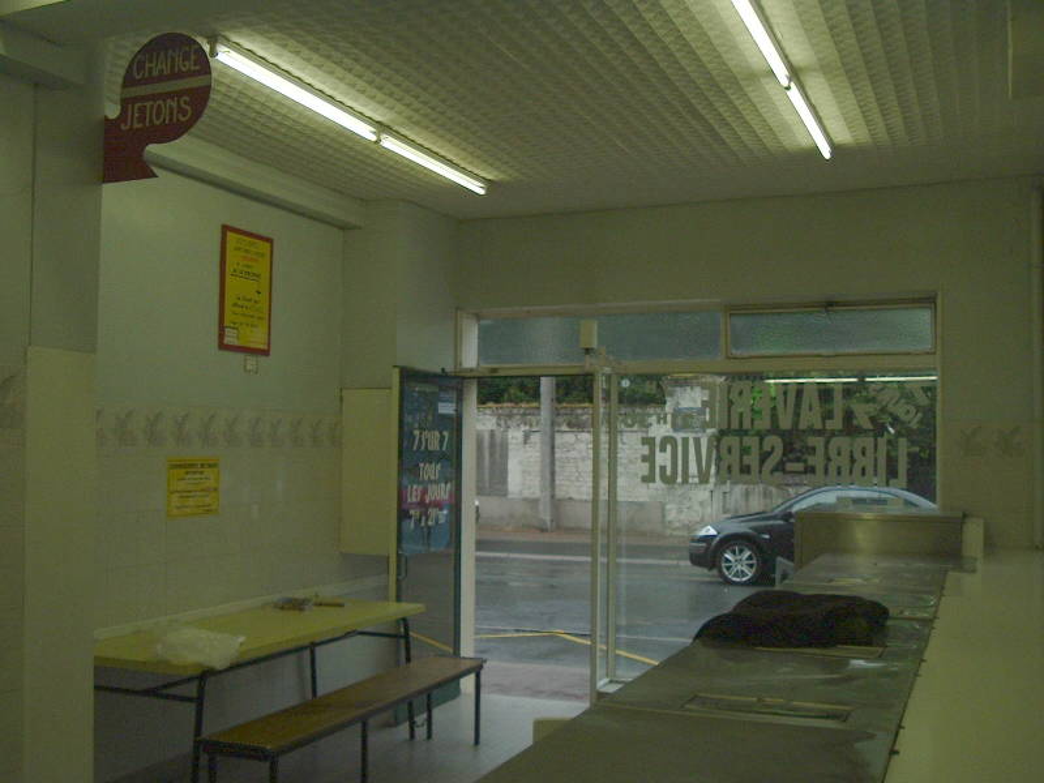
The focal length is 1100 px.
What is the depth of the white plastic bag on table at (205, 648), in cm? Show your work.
Endpoints: (158, 642), (239, 655)
True size ≈ 31.0 cm
Size in the image = √((239 - 158)² + (655 - 642)²) = 82 px
Depth = focal length · true size / size in the image = 1100 · 31.0 / 82 = 415.9 cm
